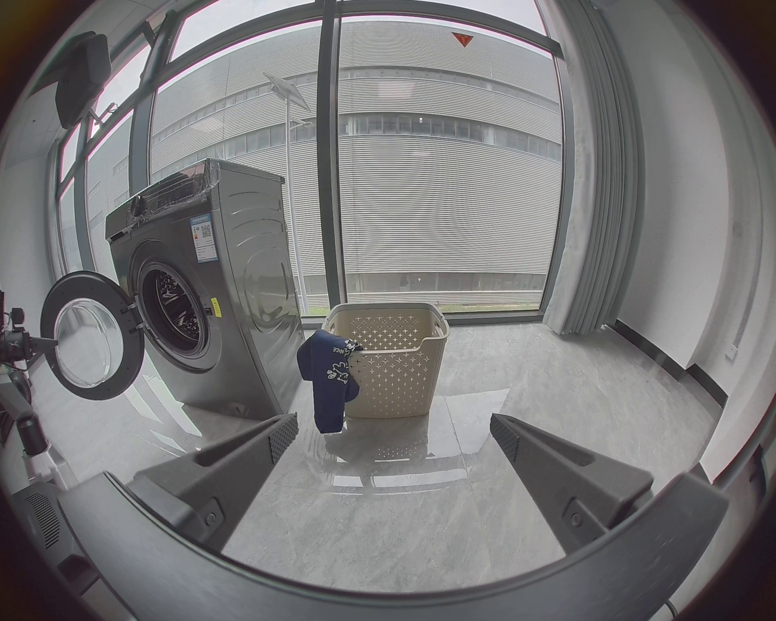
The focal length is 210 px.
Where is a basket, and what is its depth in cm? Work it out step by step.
Position in the image: (402, 337)
Edge pixels: (385, 303), (385, 417)
Size in pixels = 417 - 303 = 114 px
True size ≈ 41.7 cm
Distance from the camera = focal length * true size / size in pixels = 210 * 41.7 / 114 = 76.8 cm
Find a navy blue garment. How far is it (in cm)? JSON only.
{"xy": [321, 356], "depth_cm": 54.4}
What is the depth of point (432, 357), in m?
0.59
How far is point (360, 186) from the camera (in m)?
1.03
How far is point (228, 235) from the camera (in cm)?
41.6
